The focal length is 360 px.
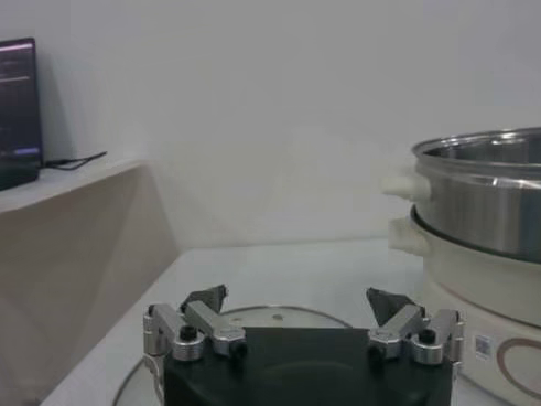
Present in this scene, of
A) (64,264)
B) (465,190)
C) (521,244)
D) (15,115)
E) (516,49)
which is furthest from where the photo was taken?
(64,264)

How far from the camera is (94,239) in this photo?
82.1 centimetres

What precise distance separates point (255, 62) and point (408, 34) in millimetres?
283

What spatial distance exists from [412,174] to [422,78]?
14.82 inches

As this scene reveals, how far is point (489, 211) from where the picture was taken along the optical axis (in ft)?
0.912

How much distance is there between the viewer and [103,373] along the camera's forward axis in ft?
1.453

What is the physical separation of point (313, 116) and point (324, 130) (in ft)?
0.114

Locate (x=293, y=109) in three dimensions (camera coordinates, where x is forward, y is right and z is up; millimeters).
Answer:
(698, 45, 179)

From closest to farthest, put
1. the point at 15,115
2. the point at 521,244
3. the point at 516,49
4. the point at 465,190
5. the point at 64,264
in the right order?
the point at 521,244
the point at 465,190
the point at 516,49
the point at 15,115
the point at 64,264

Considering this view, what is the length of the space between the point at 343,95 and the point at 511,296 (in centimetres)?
49.1

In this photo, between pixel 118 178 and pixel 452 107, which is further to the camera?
pixel 118 178

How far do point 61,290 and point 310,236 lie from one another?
0.601 metres

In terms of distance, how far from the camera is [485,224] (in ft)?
0.931

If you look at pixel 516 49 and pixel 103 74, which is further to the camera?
pixel 103 74

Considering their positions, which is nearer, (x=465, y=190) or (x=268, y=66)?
(x=465, y=190)

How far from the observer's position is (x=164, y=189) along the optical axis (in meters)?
0.771

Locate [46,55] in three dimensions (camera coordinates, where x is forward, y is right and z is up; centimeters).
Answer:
(74.0, -44.9, 29.5)

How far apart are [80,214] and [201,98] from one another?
0.374m

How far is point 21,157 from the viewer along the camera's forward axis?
0.729m

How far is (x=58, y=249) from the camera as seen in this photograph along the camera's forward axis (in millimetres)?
838

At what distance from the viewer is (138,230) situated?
801 mm

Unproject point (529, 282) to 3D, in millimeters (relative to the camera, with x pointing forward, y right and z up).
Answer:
(264, 196, -60)

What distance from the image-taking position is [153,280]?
0.827m
